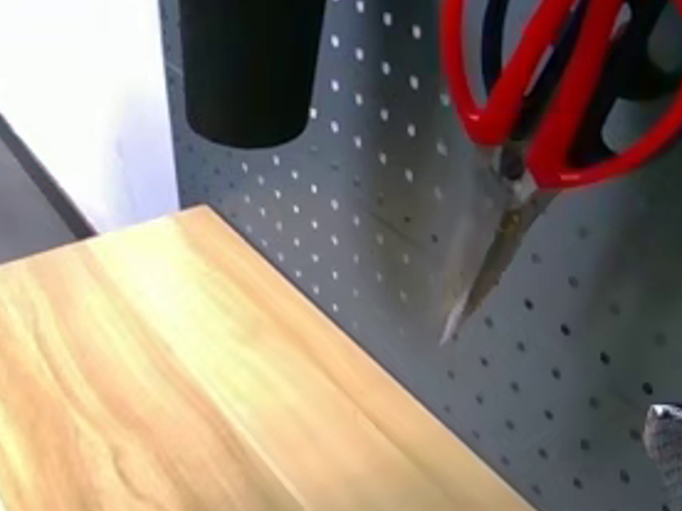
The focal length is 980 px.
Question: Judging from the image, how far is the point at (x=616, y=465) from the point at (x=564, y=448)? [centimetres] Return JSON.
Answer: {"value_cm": 3.3}

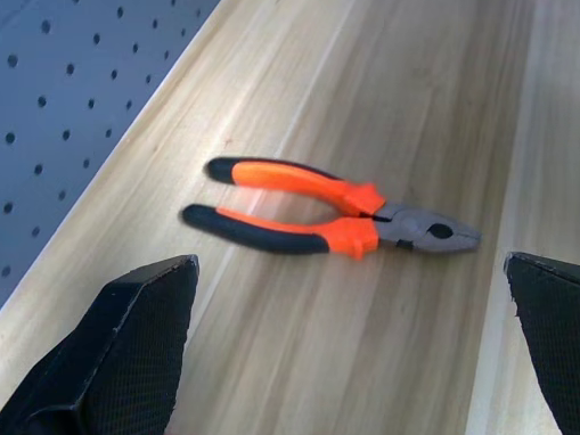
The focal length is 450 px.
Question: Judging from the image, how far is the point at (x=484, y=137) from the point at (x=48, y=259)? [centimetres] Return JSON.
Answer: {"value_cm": 27.4}

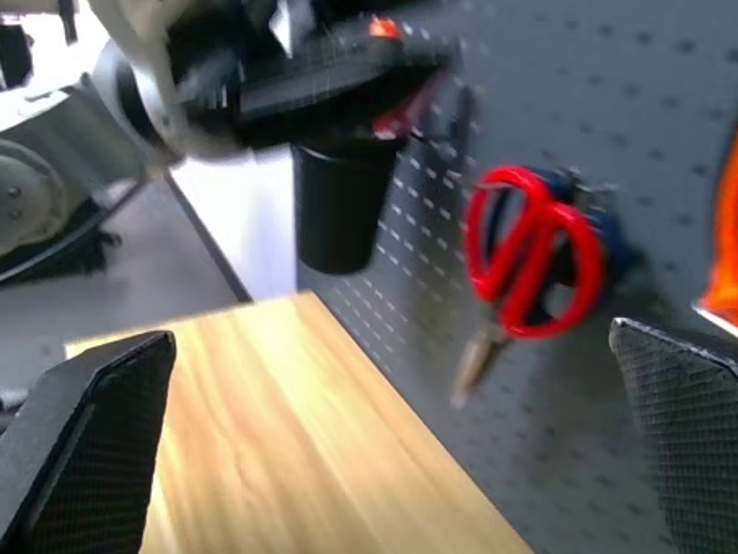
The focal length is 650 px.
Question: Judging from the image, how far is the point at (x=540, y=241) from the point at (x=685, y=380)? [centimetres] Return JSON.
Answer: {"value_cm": 24.4}

